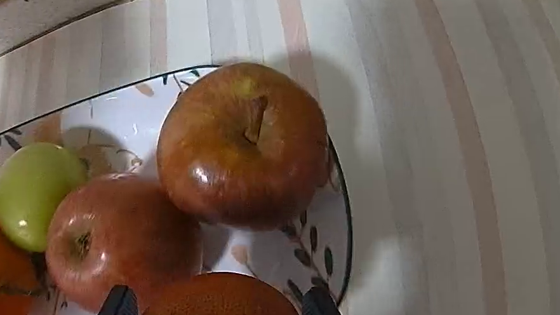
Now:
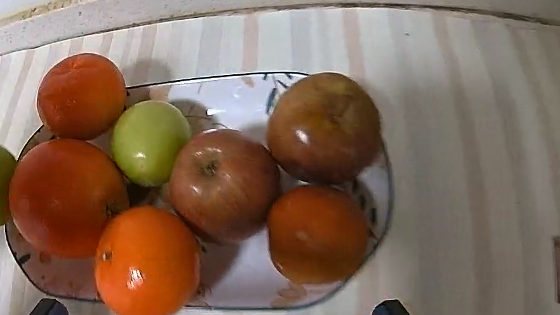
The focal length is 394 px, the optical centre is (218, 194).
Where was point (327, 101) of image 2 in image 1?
[228, 117]
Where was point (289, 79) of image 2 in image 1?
[197, 76]
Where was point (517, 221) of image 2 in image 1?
[538, 221]
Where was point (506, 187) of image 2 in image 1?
[521, 173]
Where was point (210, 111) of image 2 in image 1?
[115, 135]
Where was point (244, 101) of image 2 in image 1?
[148, 116]
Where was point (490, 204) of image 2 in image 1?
[500, 202]
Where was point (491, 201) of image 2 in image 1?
[501, 198]
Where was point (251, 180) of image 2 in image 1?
[134, 253]
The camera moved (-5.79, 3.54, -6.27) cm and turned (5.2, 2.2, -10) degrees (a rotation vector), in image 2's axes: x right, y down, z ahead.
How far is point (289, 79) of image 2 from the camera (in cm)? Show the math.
Same point in image 1: (197, 76)
Lens distortion: small
With the camera's turn undone = (197, 76) rotated by (-5.2, -2.2, 10) degrees = (200, 111)
Disparity in x = 200 − 289 = -89 px
Pixels from centre = 200 − 218 = -18 px
Depth = (focal length × move right − pixels from centre × move ahead) ÷ disparity = (394 × (-5.79) − (-18) × (-6.27)) ÷ (-89) = (-2281.26 − 112.86) ÷ (-89) = -2394.12 ÷ (-89) = 26.9 cm
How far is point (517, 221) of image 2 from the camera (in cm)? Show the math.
Same point in image 1: (538, 221)
Lens distortion: too large to triangulate
Depth ≈ 21.5 cm
